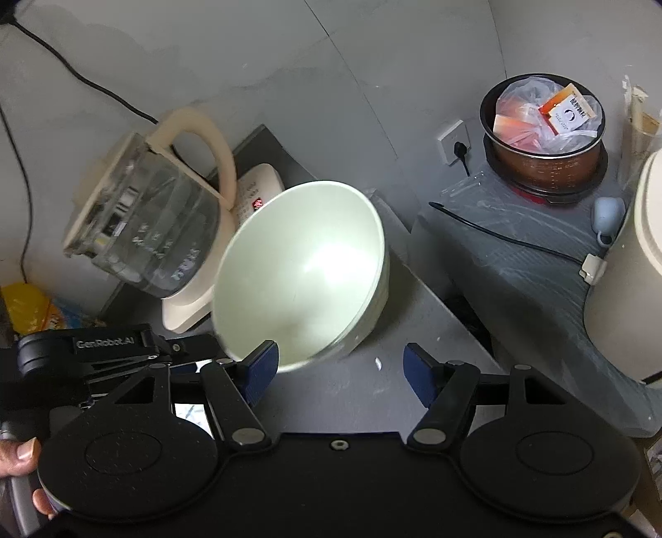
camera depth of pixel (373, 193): 57.6 cm
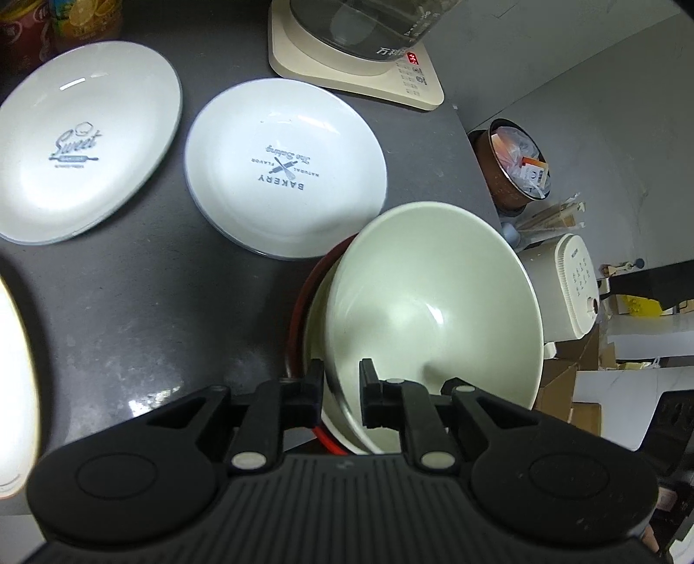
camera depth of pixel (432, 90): 33.0 cm
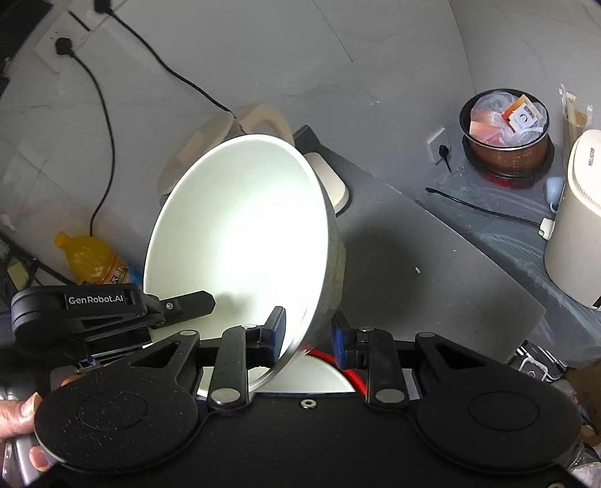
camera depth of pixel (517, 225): 45.5 cm
